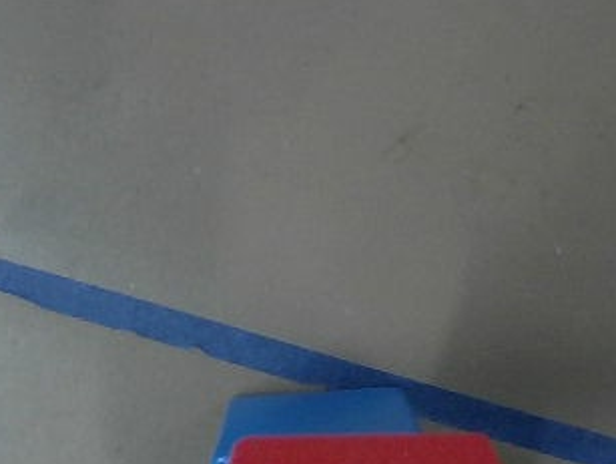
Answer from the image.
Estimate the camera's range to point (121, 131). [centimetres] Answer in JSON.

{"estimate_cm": 24.7}

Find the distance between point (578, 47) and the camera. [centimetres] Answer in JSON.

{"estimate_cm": 24.5}

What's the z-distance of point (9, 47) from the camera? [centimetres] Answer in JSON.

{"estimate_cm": 24.5}

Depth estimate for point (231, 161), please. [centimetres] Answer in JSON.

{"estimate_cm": 24.8}

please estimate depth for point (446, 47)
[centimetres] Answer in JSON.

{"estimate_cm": 24.5}

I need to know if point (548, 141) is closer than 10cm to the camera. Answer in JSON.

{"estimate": false}

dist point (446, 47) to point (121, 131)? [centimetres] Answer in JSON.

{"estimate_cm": 8.8}

